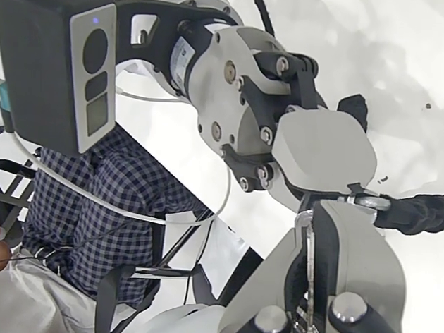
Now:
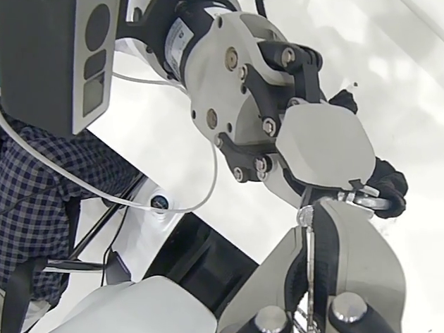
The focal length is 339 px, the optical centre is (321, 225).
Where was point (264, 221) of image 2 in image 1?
hidden
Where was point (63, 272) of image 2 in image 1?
[149, 278]
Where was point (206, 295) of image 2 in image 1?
hidden
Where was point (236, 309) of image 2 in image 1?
on the gripper
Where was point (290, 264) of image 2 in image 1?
on the gripper
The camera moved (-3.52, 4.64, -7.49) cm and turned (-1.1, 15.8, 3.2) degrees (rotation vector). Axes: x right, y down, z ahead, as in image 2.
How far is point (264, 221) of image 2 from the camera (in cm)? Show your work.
In image 1: hidden, so can't triangulate
Estimated depth ≈ 49.8 cm
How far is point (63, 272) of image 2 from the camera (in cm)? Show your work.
In image 1: (149, 278)
Lens distortion: too large to triangulate
Estimated depth ≈ 79.5 cm
